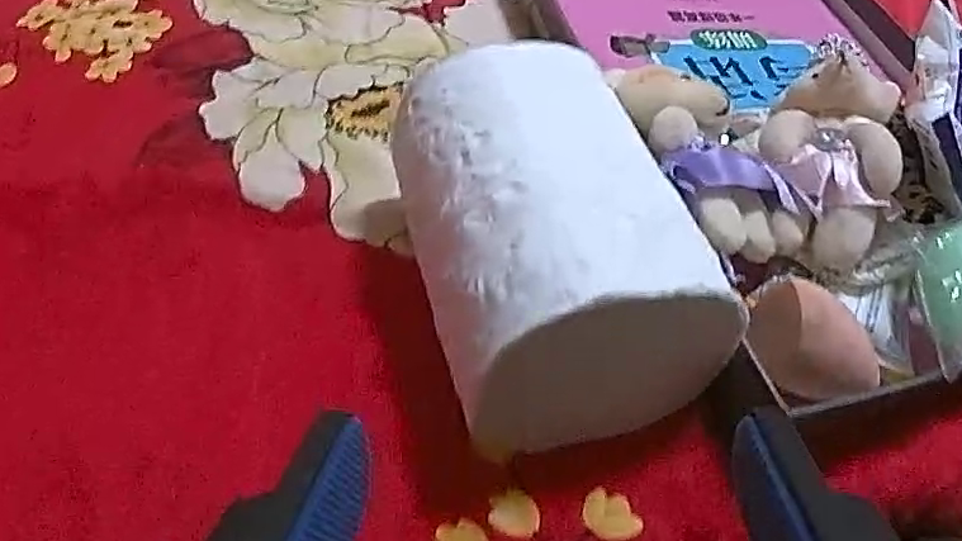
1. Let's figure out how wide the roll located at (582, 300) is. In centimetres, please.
9 centimetres
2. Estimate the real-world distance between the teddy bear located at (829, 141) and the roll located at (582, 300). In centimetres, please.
16 centimetres
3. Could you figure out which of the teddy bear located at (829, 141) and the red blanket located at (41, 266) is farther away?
The teddy bear
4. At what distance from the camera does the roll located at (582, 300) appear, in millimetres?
206 millimetres
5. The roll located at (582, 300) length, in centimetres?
14 centimetres
